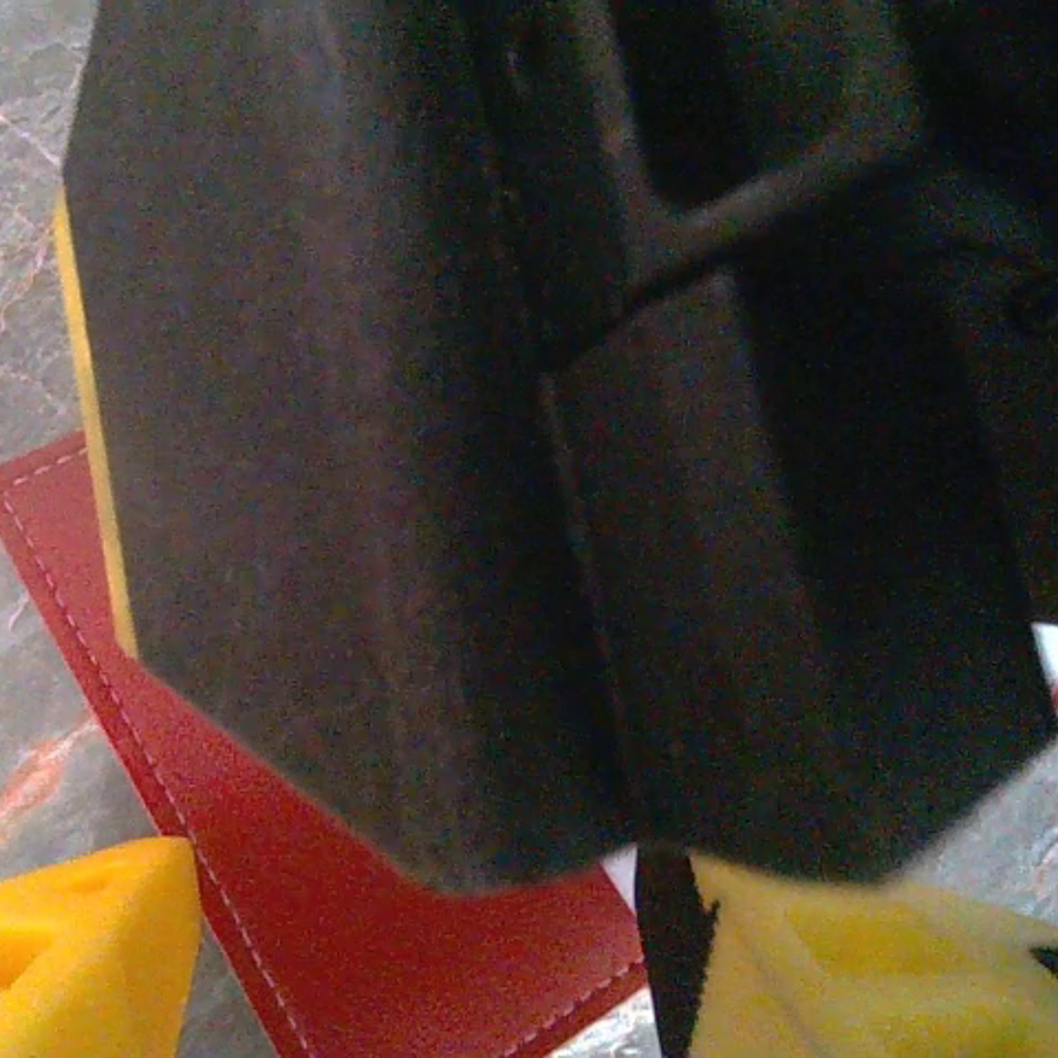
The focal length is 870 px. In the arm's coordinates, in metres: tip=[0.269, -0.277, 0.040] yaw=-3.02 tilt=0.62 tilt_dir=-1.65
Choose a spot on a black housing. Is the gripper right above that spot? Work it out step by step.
Black housing: pixel (549, 441)
Spot straight below the gripper: (391, 807)
Offset right in the picture ≈ -0.003 m
Offset up in the picture ≈ 0.029 m
Picture right, in the arm's axes = (cos(yaw), sin(yaw)) = (cos(-3.02), sin(-3.02)) = (-0.993, -0.121)
Picture up, in the arm's axes = (-sin(yaw), cos(yaw)) = (0.121, -0.993)
Move = offset right × picture right + offset up × picture up = -0.003 × (-0.993, -0.121) + 0.029 × (0.121, -0.993) = (0.006, -0.028) m
Goal = tip + move = (0.269, -0.277) + (0.006, -0.028) = (0.275, -0.305) m
Length of the move = √(0.006² + (-0.028)²) = 0.029 m
Lined up (within 0.02 m)? 0.029 ≥ 0.02, so no
